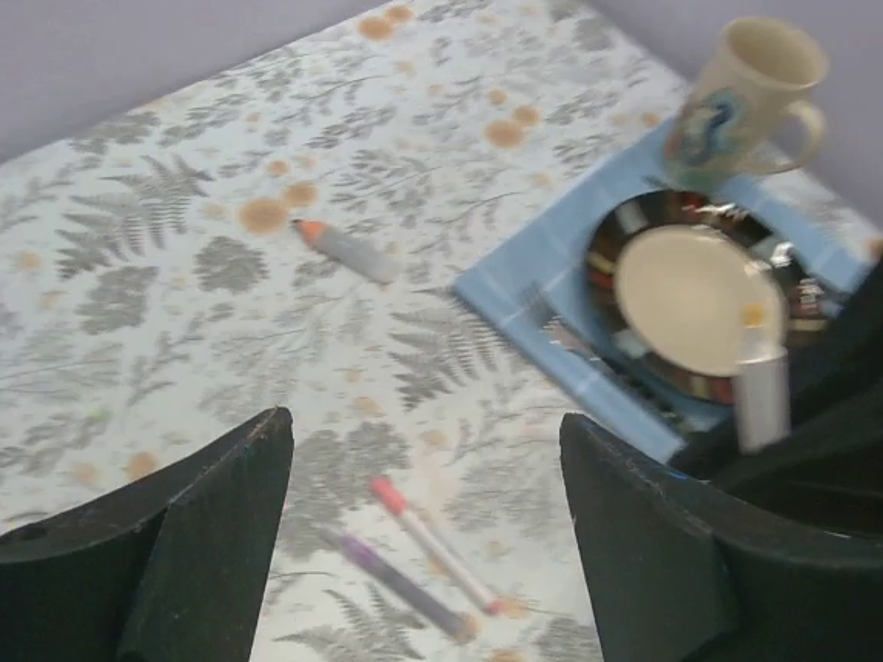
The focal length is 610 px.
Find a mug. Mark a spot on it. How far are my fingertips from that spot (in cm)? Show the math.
Where the fingertips would meet: pixel (424, 425), depth ≈ 14.9 cm
Mug: pixel (769, 80), depth ≈ 49.3 cm
Forward = object depth - fingertip depth = 49.3 - 14.9 = 34.4 cm
Right of the fingertips ≈ 28.2 cm
Down from the fingertips ≈ -24.2 cm
Distance = sqrt(forward^2 + right^2 + down^2) = sqrt(34.4^2 + 28.2^2 + (-24.2)^2) = 50.6 cm
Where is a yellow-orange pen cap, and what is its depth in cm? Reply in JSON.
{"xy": [310, 230], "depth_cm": 52.7}
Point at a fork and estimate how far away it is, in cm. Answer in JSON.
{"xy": [540, 308], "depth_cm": 52.3}
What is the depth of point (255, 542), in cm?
11.9
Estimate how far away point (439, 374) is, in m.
0.49
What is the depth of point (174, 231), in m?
0.52
